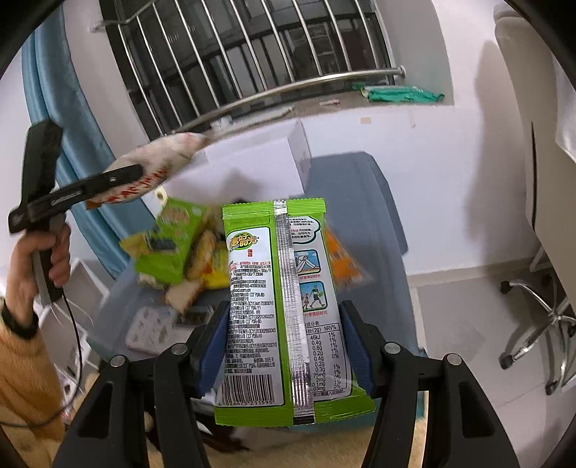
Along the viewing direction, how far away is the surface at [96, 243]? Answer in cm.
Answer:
79.3cm
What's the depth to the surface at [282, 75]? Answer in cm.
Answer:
76.7cm
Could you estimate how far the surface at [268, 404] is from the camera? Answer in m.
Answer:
0.081m
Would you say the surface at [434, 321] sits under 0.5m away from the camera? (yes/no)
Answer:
No
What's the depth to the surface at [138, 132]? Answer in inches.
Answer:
31.2in
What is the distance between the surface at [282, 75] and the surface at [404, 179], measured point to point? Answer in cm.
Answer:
70.4cm
